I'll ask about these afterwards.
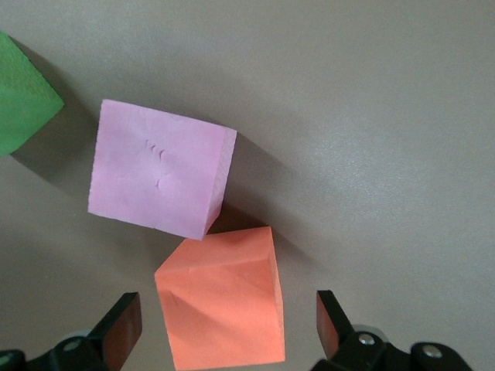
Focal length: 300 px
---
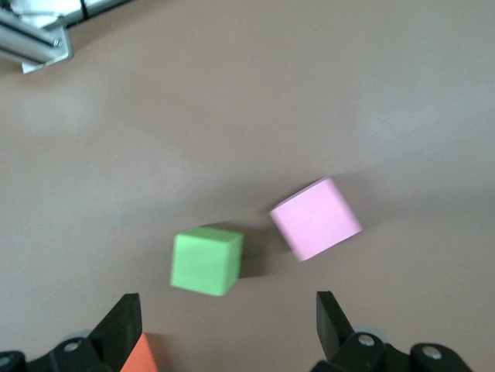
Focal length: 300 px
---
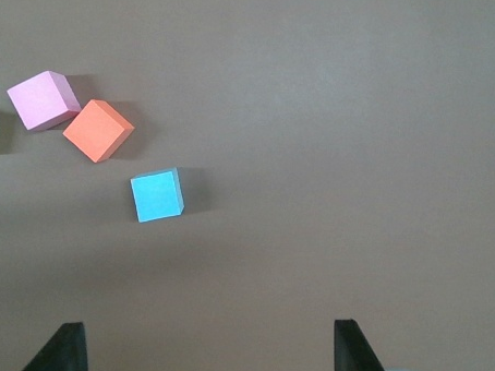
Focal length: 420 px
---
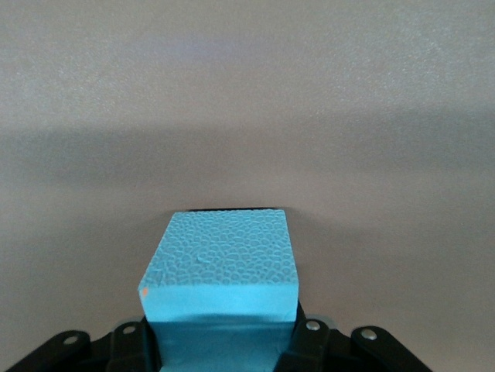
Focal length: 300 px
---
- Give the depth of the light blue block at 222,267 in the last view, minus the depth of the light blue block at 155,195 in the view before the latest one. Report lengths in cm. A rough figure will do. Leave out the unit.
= -46
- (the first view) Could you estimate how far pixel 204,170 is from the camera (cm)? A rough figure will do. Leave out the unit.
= 15
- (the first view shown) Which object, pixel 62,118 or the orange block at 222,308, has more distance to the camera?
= pixel 62,118
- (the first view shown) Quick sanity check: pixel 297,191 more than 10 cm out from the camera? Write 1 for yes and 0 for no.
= 1
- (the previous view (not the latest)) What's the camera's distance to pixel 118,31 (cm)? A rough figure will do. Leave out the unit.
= 60
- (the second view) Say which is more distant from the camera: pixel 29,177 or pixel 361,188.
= pixel 29,177
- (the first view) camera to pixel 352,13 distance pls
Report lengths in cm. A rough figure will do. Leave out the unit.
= 19
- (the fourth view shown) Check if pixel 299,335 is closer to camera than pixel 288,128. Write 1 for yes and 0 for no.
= 1
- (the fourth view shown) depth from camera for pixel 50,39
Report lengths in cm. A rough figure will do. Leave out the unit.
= 15
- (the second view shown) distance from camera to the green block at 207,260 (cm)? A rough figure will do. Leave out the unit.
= 32
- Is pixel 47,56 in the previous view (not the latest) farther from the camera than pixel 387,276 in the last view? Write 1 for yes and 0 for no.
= 1
